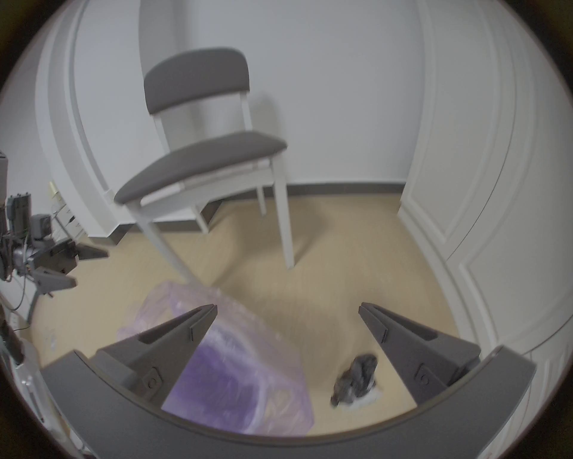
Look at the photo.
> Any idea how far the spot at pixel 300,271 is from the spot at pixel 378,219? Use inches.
The distance is about 19.5 in.
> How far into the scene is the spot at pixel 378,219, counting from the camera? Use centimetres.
Its depth is about 71.9 cm.
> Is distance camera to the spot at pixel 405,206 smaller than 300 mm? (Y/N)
N
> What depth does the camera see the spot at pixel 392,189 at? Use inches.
Roughly 33.5 in.
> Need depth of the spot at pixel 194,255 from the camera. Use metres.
The camera is 0.658 m from the spot at pixel 194,255.
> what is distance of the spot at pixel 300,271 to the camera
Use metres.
The camera is 0.557 m from the spot at pixel 300,271.
